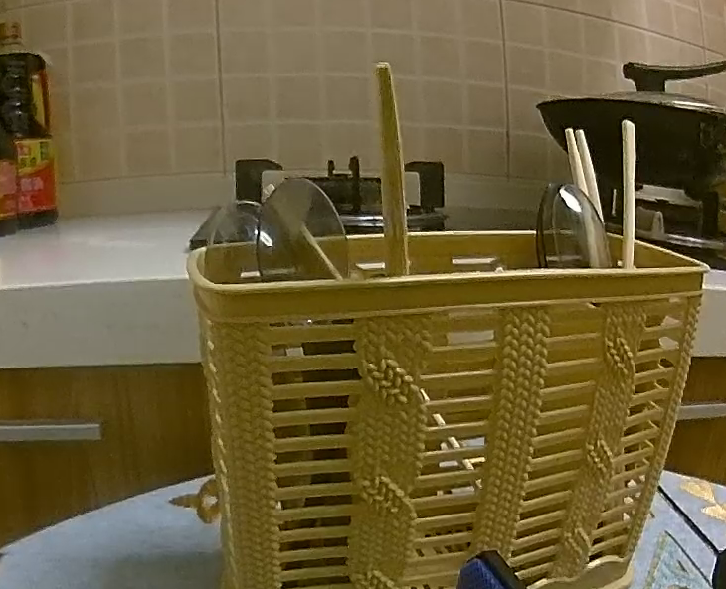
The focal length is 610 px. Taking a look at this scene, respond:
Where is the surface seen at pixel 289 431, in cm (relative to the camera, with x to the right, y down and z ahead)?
(-2.0, 3.9, 16.9)

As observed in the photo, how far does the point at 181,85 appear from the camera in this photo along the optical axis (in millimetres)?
844

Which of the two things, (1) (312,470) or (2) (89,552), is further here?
(2) (89,552)

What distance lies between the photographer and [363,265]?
0.236m

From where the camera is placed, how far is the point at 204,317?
0.165 meters

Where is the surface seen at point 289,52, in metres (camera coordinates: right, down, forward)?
(-0.092, -0.365, 0.865)

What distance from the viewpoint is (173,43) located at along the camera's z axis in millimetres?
830

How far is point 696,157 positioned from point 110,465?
2.198 ft

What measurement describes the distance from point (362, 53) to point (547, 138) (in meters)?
0.325

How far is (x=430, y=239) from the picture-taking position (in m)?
0.242

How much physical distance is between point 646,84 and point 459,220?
0.341 m

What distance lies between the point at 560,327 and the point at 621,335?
0.093ft

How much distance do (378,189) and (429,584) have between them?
48.3 cm

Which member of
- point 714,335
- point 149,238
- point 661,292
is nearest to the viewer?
point 661,292

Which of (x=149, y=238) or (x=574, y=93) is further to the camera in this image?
(x=574, y=93)

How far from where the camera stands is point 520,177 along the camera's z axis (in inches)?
38.05

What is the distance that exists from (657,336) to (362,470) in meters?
0.116

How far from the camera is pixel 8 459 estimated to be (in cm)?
33.2

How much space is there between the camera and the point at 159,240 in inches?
19.65

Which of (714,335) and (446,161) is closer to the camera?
(714,335)

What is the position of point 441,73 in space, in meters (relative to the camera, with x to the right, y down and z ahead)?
(0.134, -0.345, 0.912)

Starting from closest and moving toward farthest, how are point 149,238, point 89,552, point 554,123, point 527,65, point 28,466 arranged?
point 89,552 < point 28,466 < point 149,238 < point 554,123 < point 527,65

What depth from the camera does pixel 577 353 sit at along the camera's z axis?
188 mm
